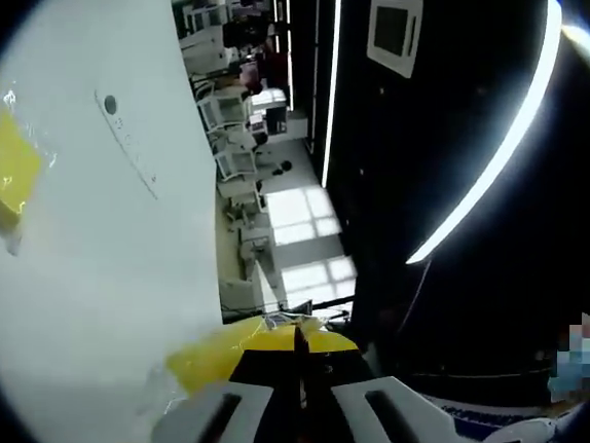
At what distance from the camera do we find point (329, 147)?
4.834m

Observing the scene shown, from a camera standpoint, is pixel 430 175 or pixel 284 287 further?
pixel 284 287

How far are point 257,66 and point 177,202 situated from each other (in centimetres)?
306.6

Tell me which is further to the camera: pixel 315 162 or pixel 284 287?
pixel 315 162

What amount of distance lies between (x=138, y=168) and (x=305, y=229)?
205.02 inches

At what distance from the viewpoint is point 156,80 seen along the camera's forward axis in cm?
42.4

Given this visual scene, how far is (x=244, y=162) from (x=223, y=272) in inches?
70.59

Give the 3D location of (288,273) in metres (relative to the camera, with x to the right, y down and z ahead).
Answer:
(-0.158, 1.219, 4.984)

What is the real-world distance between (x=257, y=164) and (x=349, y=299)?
2.921m

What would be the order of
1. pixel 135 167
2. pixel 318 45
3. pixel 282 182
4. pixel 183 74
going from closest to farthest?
pixel 135 167 → pixel 183 74 → pixel 318 45 → pixel 282 182

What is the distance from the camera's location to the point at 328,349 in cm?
7.7

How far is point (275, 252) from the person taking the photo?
17.072ft

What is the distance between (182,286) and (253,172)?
272.5 centimetres

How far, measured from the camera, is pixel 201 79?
2.394 m

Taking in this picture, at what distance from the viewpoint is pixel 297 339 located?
0.311ft

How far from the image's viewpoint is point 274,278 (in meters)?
4.823

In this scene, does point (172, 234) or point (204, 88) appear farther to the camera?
point (204, 88)

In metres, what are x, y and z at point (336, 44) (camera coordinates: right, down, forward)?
(0.715, -3.154, 2.878)

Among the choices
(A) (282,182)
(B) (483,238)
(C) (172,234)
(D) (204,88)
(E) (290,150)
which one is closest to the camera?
(C) (172,234)

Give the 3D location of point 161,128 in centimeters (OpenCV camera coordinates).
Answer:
(-36.8, -25.7, 48.1)

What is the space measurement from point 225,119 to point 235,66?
0.977 meters

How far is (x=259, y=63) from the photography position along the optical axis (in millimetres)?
2599

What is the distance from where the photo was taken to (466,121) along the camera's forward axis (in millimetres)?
1431
